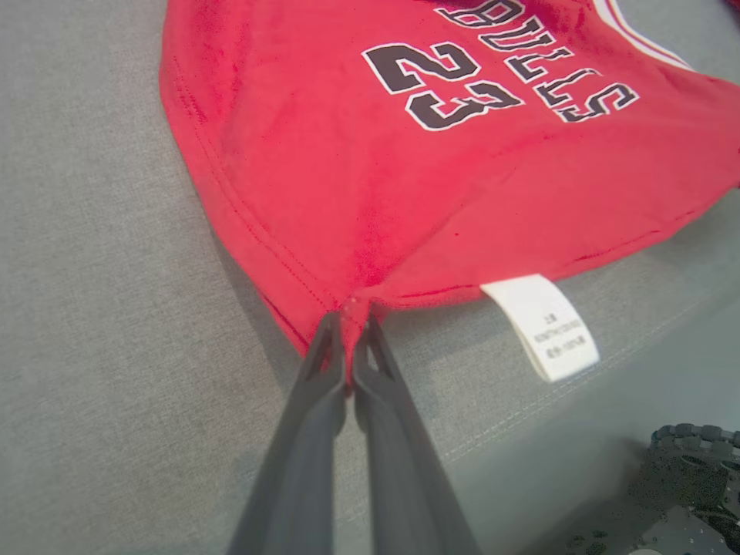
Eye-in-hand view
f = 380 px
Pick the farther one: point <340, 107> or point <246, 371>. point <340, 107>
Quick one: how much further out is point <721, 223> than point <30, 132>? Measure in mm. 115 mm
Which is farther out, point <538, 442> or point <257, 221>? point <538, 442>
Please tell me the depth of point <157, 416> as seen from the camera. Measure in mm. 179 mm
